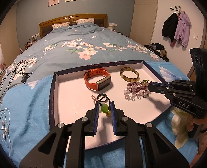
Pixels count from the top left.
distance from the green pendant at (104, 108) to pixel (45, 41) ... 1189 mm
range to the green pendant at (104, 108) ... 123 mm
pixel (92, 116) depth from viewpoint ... 86 mm
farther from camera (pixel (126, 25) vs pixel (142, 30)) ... pixel (126, 25)
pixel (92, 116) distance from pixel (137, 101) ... 126 mm
